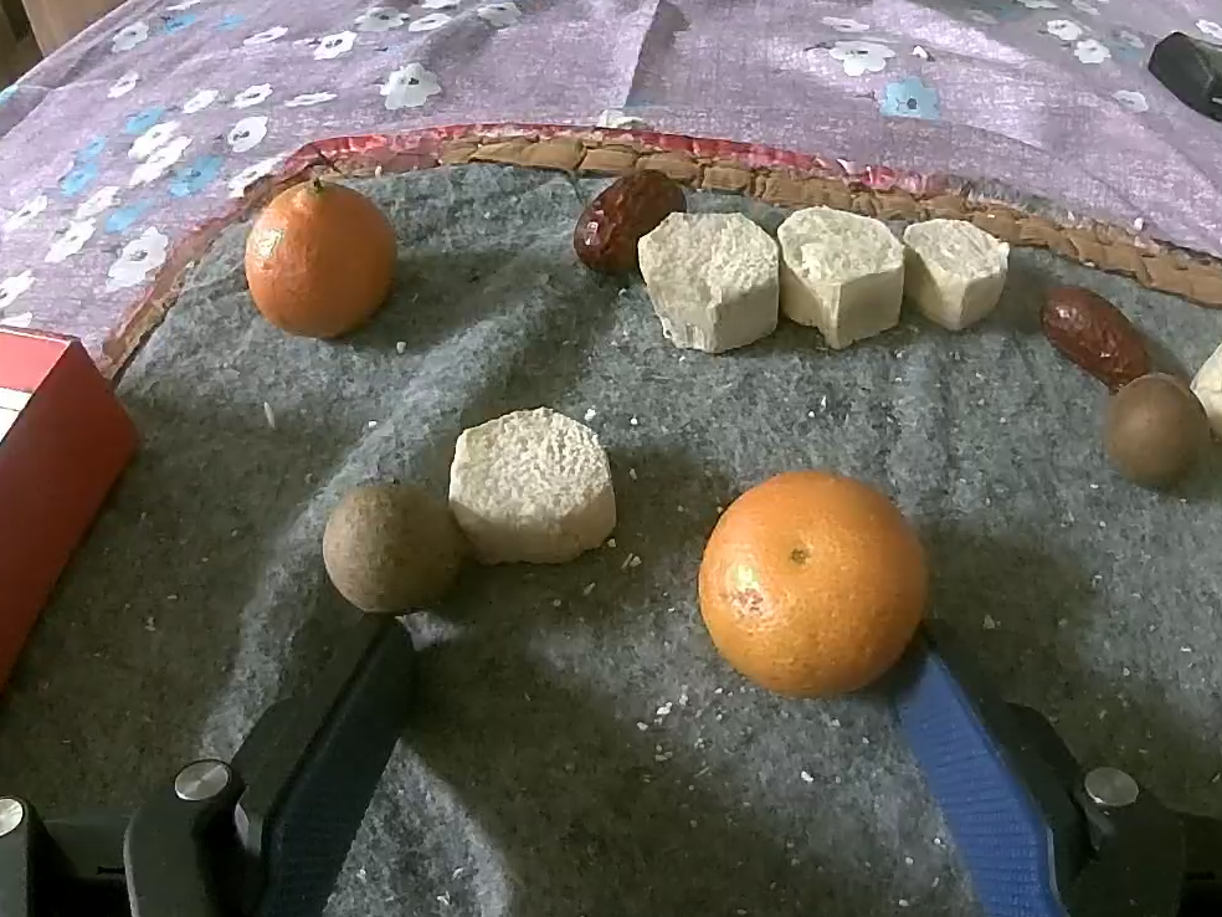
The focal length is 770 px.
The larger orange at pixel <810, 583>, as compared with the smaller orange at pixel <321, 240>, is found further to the right in the image.
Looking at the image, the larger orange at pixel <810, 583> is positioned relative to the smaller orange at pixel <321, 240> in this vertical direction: down.
